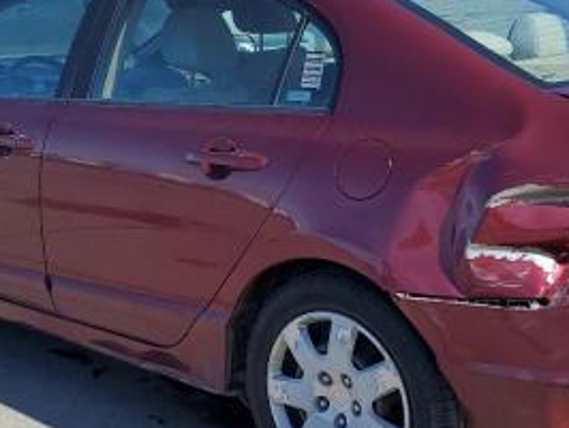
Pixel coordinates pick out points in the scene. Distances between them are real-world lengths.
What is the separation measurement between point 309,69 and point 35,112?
1203 millimetres

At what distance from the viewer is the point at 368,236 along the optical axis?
2.97m

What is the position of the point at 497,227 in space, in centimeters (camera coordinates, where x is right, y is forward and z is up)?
(52, 276, -3)

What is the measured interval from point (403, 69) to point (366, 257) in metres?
0.53

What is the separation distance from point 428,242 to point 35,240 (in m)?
1.74

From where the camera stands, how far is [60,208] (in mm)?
3916

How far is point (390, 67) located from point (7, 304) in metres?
1.93

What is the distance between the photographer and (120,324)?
3.79 m

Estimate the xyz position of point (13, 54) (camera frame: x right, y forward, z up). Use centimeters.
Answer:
(-104, 438, 61)

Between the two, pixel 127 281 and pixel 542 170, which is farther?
pixel 127 281

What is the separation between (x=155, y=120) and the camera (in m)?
3.64

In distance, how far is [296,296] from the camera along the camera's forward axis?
127 inches

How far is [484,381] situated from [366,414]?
43cm

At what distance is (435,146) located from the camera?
292cm

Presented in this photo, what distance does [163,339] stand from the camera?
3653 mm

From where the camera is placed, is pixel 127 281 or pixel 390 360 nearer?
pixel 390 360

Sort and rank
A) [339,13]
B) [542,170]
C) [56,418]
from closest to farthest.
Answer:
[542,170] < [339,13] < [56,418]

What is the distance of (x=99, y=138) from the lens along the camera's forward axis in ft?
12.4

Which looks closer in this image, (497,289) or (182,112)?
(497,289)

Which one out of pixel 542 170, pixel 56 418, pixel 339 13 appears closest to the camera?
pixel 542 170

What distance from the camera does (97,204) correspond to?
148 inches

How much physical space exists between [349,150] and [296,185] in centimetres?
19

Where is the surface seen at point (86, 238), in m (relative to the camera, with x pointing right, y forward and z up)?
(-0.67, 3.85, -0.08)
